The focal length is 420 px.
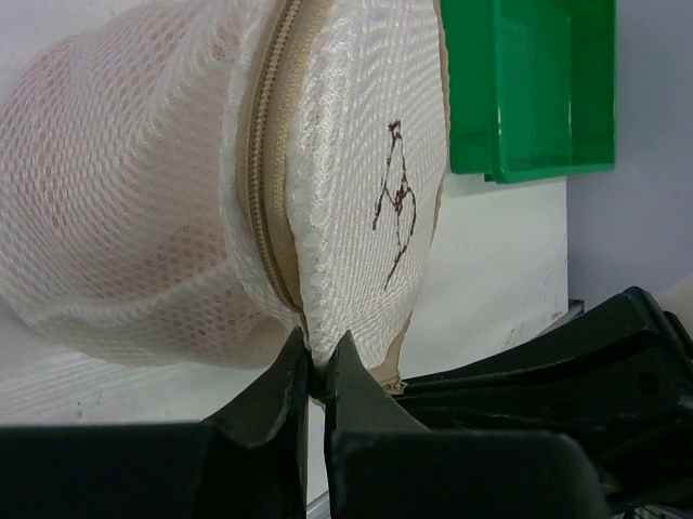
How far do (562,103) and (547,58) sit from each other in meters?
0.077

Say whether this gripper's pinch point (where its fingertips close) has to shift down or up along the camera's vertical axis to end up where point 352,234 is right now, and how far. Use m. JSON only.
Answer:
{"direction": "up", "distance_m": 0.033}

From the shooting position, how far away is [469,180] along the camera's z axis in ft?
1.474

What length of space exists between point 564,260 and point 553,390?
55.7 centimetres

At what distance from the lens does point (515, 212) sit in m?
0.532

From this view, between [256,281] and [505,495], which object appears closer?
[505,495]

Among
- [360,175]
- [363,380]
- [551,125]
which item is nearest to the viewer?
[363,380]

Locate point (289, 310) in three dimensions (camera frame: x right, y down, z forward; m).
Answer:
(-0.017, 0.013, 0.113)

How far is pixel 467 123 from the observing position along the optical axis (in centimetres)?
39.8

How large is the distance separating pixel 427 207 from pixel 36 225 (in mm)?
145

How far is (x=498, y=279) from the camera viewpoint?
50.8 cm

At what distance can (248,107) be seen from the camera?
9.4cm

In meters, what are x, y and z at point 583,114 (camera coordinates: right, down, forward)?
(0.350, -0.227, 0.637)

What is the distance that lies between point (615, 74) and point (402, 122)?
0.636m

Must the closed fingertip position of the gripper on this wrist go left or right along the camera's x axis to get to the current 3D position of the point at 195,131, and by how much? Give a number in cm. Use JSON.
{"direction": "left", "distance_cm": 3.6}

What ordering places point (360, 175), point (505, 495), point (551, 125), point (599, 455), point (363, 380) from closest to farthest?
point (505, 495) → point (363, 380) → point (360, 175) → point (599, 455) → point (551, 125)

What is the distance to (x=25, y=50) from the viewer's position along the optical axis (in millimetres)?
185

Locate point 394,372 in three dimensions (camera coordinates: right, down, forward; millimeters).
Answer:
(19, 49, 191)

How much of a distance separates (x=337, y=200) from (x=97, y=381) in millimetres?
181

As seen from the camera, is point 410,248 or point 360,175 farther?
point 410,248

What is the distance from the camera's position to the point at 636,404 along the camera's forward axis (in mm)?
149

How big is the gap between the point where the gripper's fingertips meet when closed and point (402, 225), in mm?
47

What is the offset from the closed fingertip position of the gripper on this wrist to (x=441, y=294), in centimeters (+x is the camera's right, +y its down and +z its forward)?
(9.6, 0.7, 27.5)

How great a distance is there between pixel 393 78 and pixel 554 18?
602 millimetres

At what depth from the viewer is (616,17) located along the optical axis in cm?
59.2

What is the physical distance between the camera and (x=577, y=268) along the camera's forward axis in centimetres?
71.2

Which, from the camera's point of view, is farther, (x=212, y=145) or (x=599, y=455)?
(x=599, y=455)
